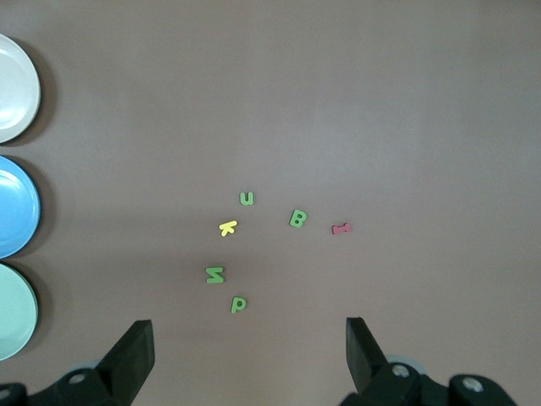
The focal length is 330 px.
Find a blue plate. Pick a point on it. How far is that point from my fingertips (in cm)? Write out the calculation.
Where the fingertips would meet: at (250, 323), depth ≈ 16.4 cm
Blue plate: at (19, 199), depth ≈ 61.3 cm
Forward = object depth - fingertip depth = 61.3 - 16.4 = 44.9 cm
Right of the fingertips ≈ -46.7 cm
Down from the fingertips ≈ -7.0 cm
Distance = sqrt(forward^2 + right^2 + down^2) = sqrt(44.9^2 + (-46.7)^2 + (-7.0)^2) = 65.2 cm
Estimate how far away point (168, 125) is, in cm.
60.3
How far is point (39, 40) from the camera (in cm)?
59.2
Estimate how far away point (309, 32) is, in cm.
58.8
